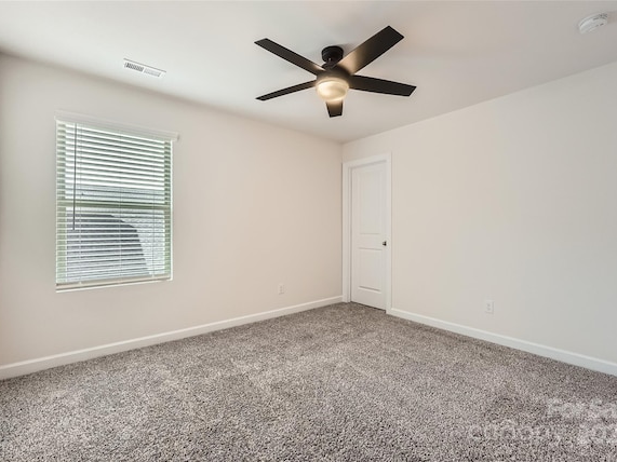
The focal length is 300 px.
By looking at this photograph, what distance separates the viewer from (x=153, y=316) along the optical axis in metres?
2.97

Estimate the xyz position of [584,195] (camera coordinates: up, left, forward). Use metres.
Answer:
(0.29, -2.25, 2.46)

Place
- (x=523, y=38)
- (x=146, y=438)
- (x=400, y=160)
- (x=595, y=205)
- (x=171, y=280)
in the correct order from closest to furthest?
(x=146, y=438)
(x=523, y=38)
(x=595, y=205)
(x=171, y=280)
(x=400, y=160)

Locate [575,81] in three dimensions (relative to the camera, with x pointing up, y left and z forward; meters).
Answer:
(1.23, -2.20, 2.48)

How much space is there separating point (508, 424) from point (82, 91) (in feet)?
12.8

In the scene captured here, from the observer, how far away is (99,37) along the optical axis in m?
2.08

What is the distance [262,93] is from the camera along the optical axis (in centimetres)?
289

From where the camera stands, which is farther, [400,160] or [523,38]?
[400,160]

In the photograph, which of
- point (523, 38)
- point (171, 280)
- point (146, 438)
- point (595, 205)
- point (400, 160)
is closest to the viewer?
point (146, 438)

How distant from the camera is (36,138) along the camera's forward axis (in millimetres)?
2418

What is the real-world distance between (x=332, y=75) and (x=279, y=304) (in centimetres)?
276

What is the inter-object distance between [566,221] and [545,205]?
210 mm

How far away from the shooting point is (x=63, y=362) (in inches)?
99.4

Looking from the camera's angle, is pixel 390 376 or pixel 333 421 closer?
pixel 333 421

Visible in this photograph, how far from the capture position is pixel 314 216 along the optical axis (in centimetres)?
428

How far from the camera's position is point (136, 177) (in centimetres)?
287

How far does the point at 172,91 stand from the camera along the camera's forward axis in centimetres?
289

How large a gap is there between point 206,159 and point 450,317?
3.16 m

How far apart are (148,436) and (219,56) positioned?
2506 millimetres

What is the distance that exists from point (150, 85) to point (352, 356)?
9.95 ft

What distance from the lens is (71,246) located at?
8.45ft

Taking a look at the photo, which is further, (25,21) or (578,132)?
(578,132)

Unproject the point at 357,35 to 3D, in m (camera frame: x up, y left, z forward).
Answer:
(1.29, -0.32, 1.99)
